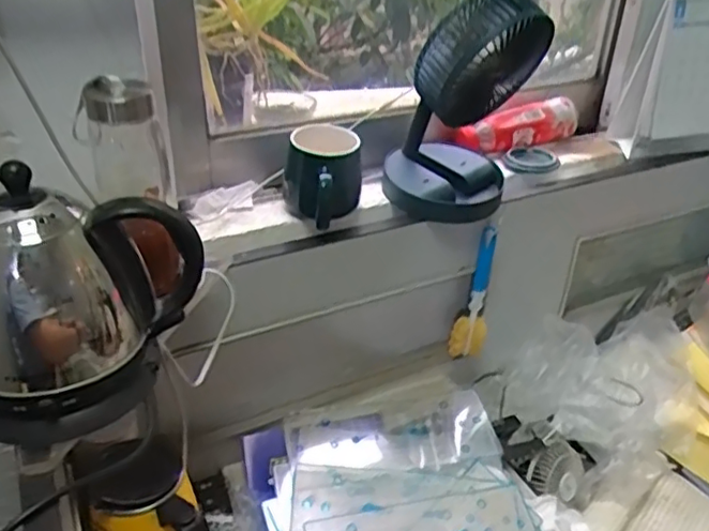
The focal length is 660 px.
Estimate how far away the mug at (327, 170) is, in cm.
78.2
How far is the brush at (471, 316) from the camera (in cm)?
91.8
